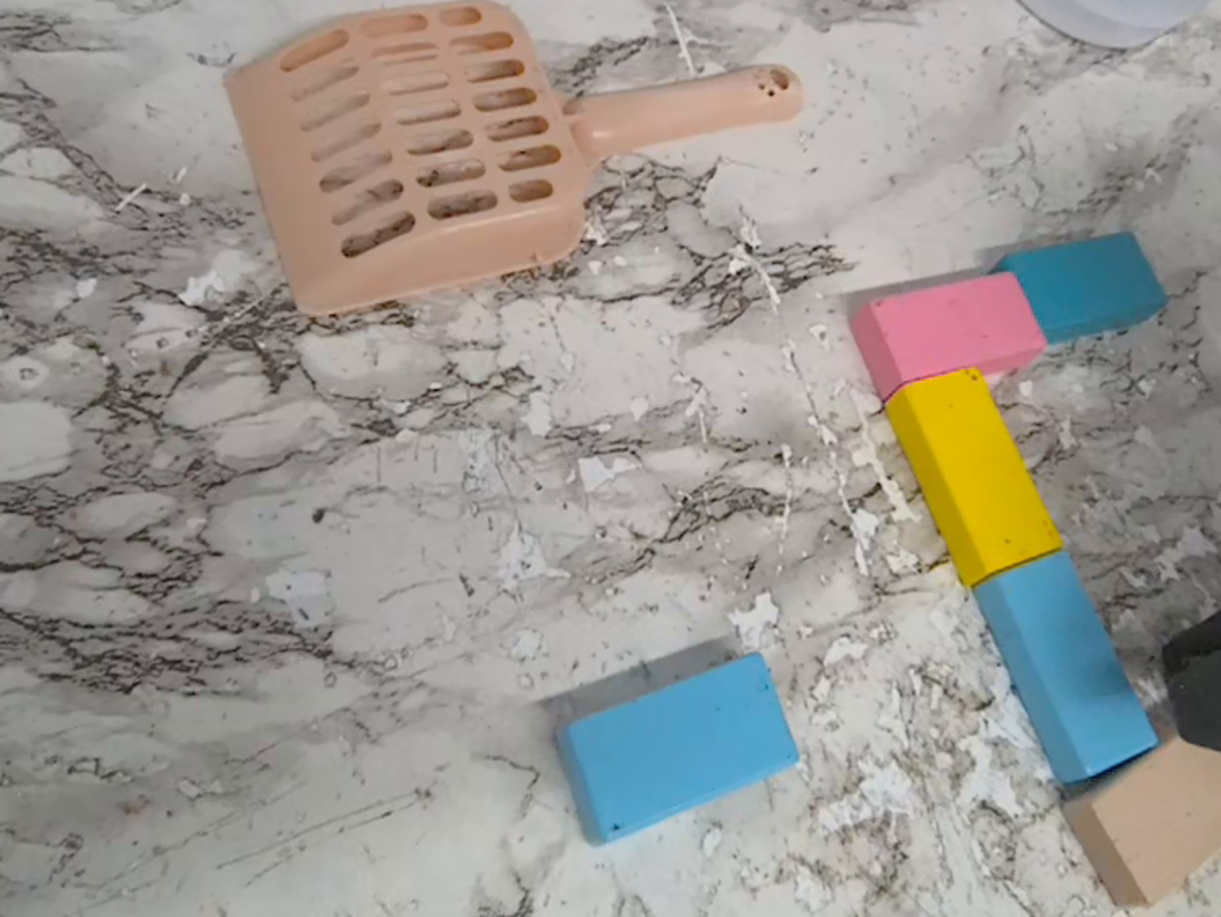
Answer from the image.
Would moving the light blue block near (663, 753) a bit to the right, as the camera sees it, bring it sideways closer to the yellow block near (989, 508)?
A. no
B. yes
B
If a push sent the light blue block near (663, 753) sliding toward the yellow block near (989, 508), which direction would it head from the camera's viewpoint, right or left?
A. left
B. right
B
